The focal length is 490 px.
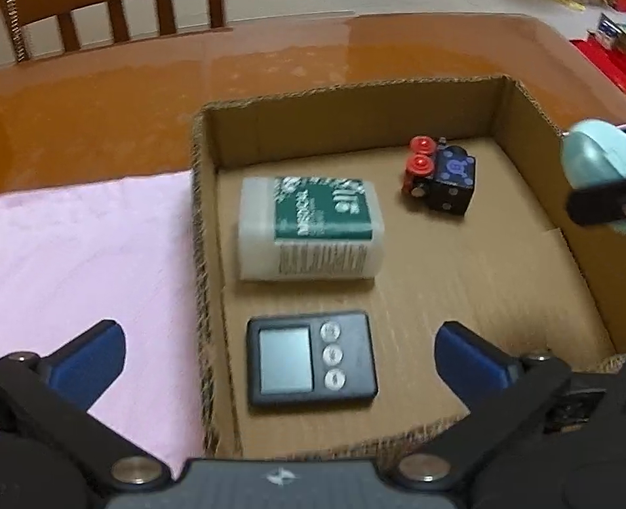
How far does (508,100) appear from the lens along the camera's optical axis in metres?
0.360

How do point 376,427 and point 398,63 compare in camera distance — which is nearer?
point 376,427

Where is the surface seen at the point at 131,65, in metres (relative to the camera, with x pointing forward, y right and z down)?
(0.483, -0.199, -0.207)

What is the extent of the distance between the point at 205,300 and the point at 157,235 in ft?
0.423

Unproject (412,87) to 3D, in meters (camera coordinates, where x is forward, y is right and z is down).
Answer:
(0.346, 0.076, -0.123)

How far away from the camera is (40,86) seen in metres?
0.461

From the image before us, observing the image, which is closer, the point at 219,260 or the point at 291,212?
the point at 291,212

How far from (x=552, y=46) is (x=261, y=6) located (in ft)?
5.528

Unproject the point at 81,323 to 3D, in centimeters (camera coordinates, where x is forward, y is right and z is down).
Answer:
(29.1, -14.9, 4.8)

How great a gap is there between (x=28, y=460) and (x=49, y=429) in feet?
0.035

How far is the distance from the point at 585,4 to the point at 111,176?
128.68 inches

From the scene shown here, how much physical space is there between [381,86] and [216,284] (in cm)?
18.7

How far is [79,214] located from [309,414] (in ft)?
0.762

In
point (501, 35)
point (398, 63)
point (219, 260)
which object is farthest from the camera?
point (501, 35)

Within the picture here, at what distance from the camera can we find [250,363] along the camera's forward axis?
0.258 meters

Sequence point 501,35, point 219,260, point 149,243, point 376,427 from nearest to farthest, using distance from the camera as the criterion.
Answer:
1. point 376,427
2. point 219,260
3. point 149,243
4. point 501,35

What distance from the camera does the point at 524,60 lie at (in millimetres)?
510

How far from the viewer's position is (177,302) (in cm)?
30.5

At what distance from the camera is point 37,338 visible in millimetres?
281

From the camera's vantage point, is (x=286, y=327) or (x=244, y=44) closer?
(x=286, y=327)

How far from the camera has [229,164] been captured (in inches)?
14.22

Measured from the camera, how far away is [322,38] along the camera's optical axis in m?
0.520

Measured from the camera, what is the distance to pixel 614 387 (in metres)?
0.079
